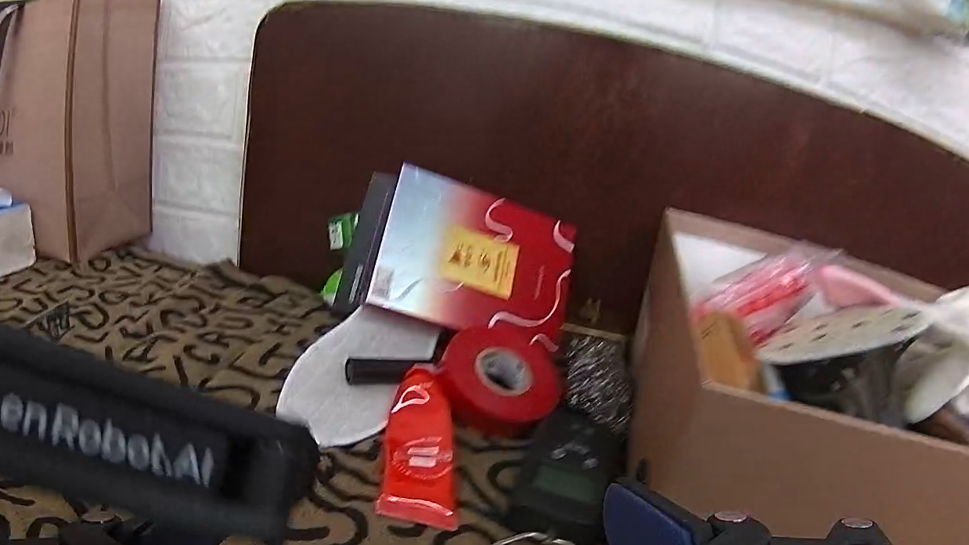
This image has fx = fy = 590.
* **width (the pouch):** 3.6 centimetres
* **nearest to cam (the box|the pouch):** the box
